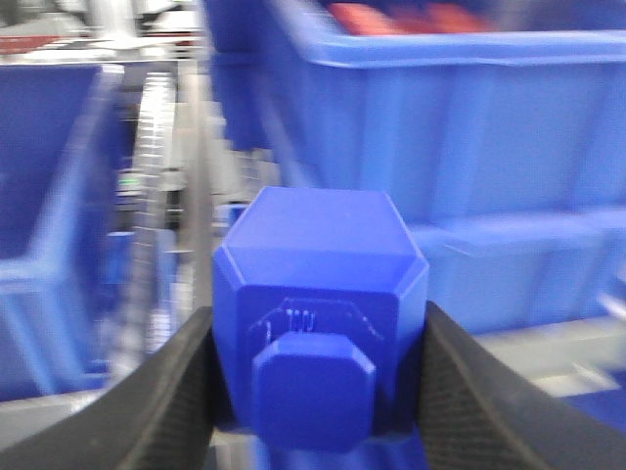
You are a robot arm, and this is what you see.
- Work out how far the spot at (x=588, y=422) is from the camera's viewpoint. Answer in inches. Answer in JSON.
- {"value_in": 2.6}
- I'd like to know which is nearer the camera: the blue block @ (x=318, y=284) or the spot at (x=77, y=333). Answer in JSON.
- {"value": "blue block @ (x=318, y=284)"}
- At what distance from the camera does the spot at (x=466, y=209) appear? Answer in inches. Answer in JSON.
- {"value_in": 16.1}
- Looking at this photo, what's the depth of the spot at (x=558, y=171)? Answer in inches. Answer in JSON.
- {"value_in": 16.7}
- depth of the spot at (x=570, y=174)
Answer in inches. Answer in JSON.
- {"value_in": 16.8}
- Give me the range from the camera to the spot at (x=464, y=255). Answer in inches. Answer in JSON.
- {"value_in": 16.5}
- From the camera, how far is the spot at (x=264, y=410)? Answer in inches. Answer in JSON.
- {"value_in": 3.8}
